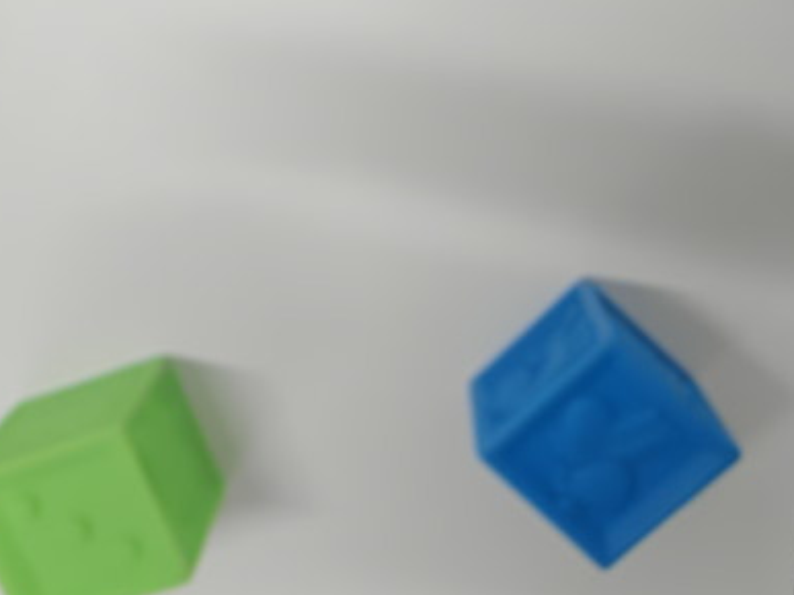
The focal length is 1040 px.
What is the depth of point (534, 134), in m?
0.324
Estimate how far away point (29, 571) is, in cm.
30.3
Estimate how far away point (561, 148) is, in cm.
32.6
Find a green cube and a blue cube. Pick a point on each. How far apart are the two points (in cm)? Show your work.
Green cube: pixel (97, 483), depth: about 29.6 cm
Blue cube: pixel (589, 417), depth: about 29.6 cm
Gap in the image plane: about 14.1 cm
Depth gap = 29.6 - 29.6 = 0.0 cm
Distance = sqrt(gap in the image plane^2 + depth gap^2) = sqrt(14.1^2 + 0.0^2) = 14.1 cm
